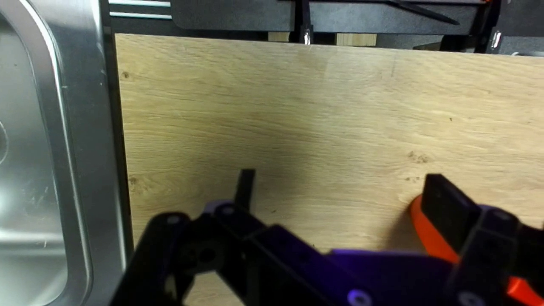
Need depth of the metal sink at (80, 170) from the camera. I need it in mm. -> Around 369mm.
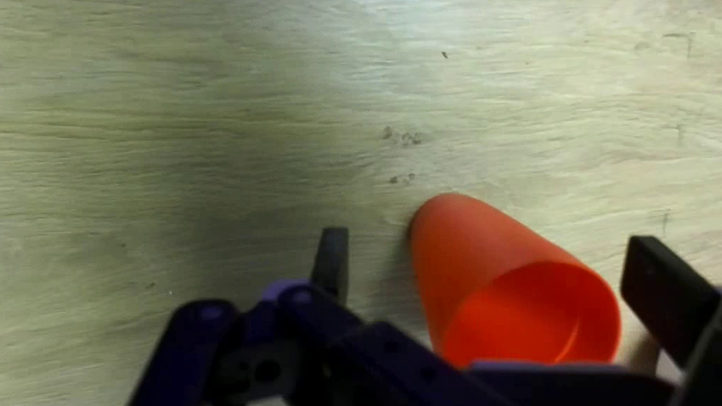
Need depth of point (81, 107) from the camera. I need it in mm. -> Around 296mm.
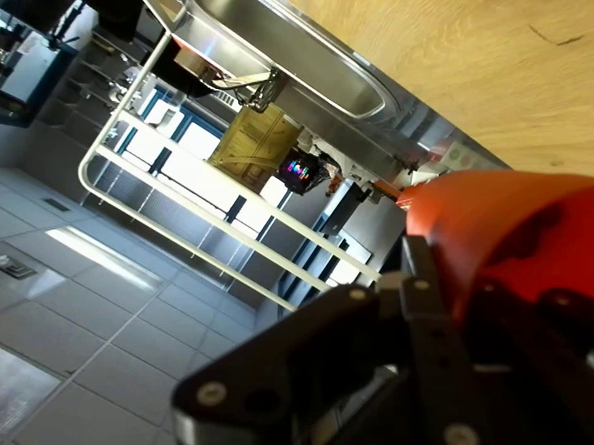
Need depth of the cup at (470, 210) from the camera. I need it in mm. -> Around 145mm.
